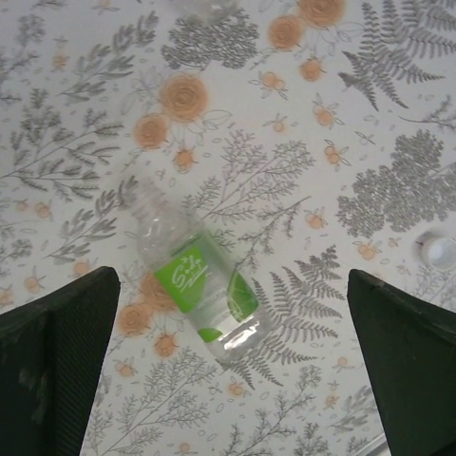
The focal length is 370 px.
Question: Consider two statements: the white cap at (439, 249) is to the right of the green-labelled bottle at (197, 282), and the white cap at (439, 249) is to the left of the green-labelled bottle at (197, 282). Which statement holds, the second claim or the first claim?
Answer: the first claim

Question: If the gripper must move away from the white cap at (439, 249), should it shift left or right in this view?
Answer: left

